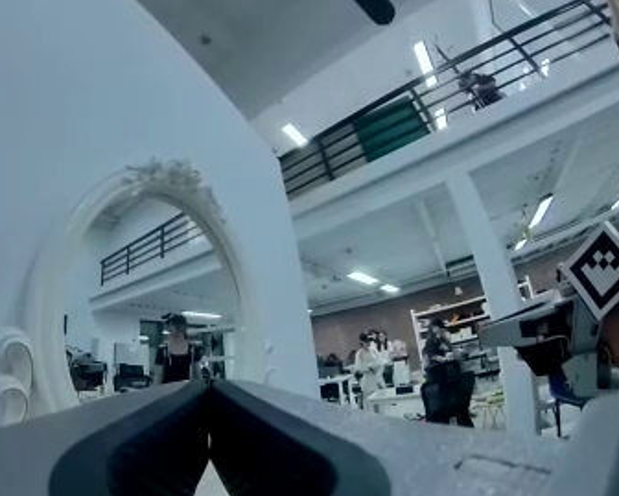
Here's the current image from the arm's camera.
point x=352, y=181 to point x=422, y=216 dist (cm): 112
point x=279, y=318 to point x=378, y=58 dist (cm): 475
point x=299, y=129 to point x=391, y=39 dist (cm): 216
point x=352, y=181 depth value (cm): 305
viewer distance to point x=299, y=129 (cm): 496
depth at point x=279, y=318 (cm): 87
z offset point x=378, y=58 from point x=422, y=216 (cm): 54
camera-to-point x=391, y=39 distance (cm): 391
